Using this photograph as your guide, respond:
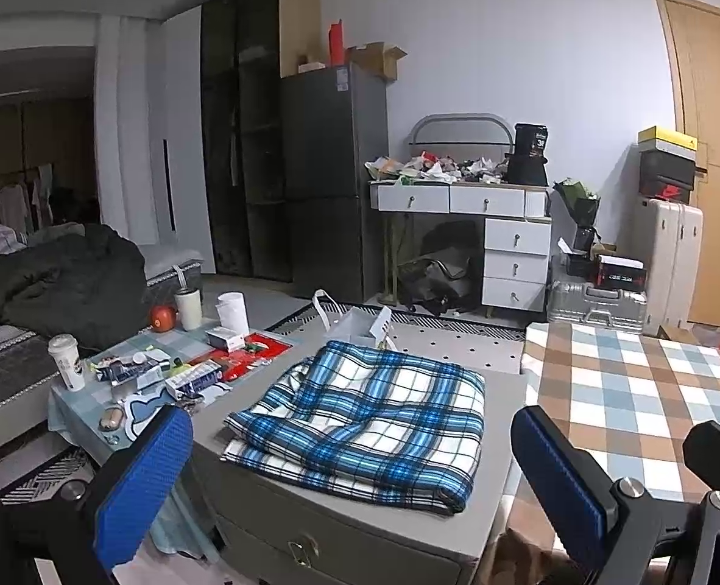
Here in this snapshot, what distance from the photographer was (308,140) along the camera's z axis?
1843 mm

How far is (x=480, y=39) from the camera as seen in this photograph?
5.495ft

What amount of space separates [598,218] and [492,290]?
75.3 centimetres

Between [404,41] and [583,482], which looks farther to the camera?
[404,41]

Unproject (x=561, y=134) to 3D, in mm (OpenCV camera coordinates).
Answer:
(1054, -829, 1645)

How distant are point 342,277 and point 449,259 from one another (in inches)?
22.06

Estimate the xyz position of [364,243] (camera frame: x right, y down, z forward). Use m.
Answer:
(0.023, -0.244, 1.886)

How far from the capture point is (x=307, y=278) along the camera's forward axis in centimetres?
209.5

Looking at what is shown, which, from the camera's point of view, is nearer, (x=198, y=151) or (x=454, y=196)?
(x=454, y=196)

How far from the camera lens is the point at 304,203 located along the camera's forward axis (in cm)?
195.9

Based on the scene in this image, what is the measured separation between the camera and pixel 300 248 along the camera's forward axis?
206.0cm

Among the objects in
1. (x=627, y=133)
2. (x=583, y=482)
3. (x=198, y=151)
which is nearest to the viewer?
(x=583, y=482)

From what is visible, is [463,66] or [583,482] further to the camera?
[463,66]

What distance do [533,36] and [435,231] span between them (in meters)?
1.268

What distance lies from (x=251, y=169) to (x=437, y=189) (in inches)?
43.83

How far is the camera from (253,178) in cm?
210.0

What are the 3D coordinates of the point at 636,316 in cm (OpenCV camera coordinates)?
(104.5, 8.1, 114.6)

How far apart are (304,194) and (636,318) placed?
65.85 inches

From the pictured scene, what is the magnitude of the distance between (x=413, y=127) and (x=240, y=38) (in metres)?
1.234

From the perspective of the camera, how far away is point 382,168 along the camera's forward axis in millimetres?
1767

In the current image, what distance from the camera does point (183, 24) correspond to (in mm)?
2054

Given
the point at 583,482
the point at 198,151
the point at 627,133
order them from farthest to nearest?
the point at 198,151 > the point at 627,133 > the point at 583,482

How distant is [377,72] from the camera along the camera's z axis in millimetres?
1873
